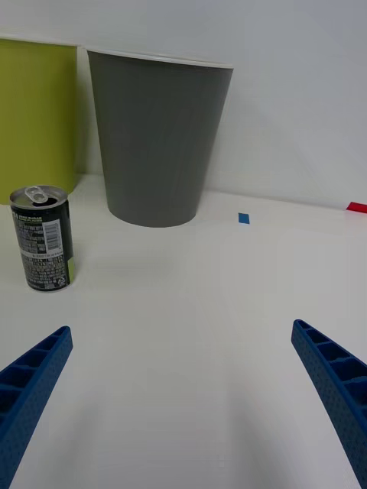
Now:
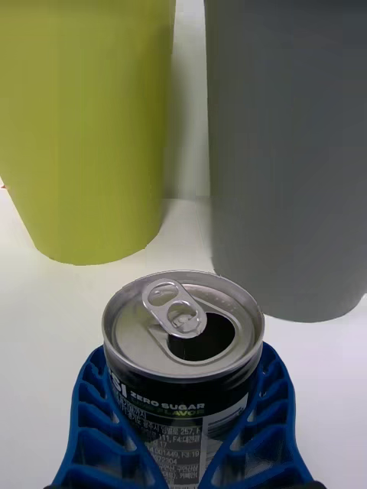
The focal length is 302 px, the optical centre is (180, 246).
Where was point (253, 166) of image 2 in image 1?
[114, 132]
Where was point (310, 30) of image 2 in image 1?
[123, 71]
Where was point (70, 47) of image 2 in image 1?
[17, 67]
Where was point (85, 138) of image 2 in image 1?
[23, 117]
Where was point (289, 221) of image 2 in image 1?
[135, 161]
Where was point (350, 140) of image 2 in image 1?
[150, 117]
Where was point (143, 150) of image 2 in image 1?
[59, 129]
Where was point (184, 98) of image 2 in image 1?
[88, 104]
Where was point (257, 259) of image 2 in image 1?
[125, 187]
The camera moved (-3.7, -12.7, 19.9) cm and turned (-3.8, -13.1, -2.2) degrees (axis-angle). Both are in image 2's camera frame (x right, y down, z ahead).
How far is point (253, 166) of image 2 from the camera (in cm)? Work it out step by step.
Same point in image 1: (114, 132)
Lens distortion: small
Without the rotation = (114, 132) rotated by (3.8, 13.1, 2.2) degrees = (188, 110)
Parallax in x = 188 - 253 = -65 px
Pixels from centre = 188 - 180 = 8 px
Depth = (focal length × move right - pixels from centre × move ahead) / parallax = (302 × (-3.7) - 8 × 19.9) / (-65) = (-1117.4 - 159.2) / (-65) = -1276.6 / (-65) = 19.6 cm
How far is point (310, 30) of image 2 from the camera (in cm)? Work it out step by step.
Same point in image 1: (123, 71)
Lens distortion: too large to triangulate
Estimated depth ≈ 13.0 cm
